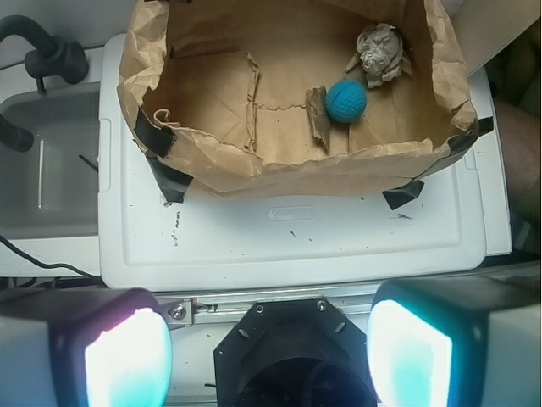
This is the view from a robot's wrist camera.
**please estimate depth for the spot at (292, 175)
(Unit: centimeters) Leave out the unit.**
17.4

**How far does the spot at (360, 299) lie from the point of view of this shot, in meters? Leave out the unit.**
0.278

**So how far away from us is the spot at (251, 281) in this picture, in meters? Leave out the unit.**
0.283

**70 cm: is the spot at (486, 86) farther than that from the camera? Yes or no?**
No.

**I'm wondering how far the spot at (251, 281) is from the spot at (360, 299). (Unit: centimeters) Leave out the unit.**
11.2

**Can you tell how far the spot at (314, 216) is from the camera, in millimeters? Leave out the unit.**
288

